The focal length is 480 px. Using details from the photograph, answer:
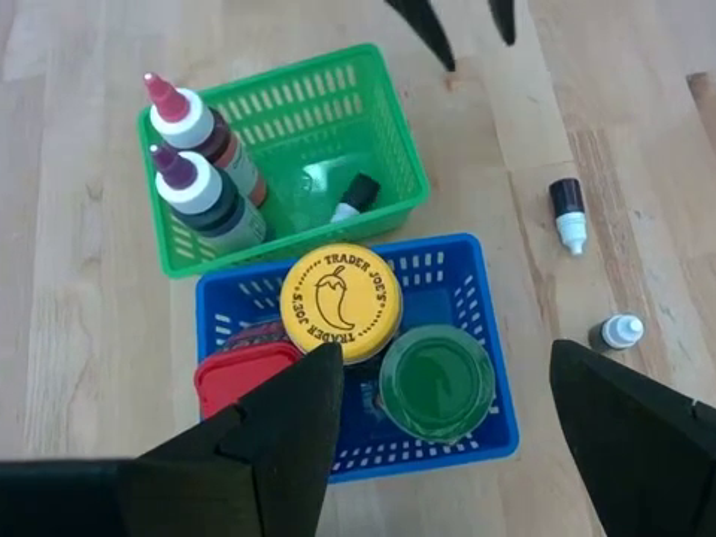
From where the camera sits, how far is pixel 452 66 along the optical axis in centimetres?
22.1

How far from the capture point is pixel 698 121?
1.024 ft

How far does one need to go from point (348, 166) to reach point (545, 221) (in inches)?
5.39

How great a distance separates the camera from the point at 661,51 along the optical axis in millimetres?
331

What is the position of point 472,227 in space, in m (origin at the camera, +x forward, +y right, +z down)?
(0.312, 0.075, -0.027)

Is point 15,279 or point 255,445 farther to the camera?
point 15,279

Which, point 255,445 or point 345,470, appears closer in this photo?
point 255,445

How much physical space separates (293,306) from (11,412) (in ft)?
0.769

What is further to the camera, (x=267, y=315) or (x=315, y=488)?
(x=267, y=315)

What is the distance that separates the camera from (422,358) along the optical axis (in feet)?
0.606

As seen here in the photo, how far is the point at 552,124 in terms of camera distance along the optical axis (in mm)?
326

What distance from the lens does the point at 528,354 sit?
0.284 meters

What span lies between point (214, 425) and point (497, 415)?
0.192 metres

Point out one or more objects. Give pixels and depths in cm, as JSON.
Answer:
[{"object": "yellow-lidded jar", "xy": [339, 293], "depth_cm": 19.6}]

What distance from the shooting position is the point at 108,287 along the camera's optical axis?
0.332m

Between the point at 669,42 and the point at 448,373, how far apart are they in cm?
31.9

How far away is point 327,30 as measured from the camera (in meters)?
0.370

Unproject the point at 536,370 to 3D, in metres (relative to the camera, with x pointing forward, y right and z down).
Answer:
(0.280, 0.107, 0.061)
